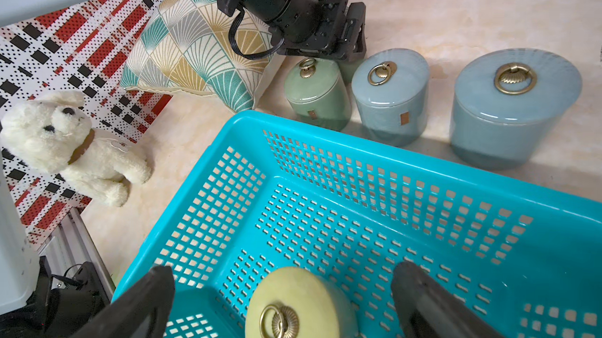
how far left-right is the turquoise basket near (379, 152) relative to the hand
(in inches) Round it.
right 3

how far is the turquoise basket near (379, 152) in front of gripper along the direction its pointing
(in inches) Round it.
5

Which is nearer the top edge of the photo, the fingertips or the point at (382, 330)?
the fingertips

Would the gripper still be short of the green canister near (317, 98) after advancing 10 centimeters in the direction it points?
yes

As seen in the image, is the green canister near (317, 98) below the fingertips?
no

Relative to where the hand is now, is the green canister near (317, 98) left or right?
right

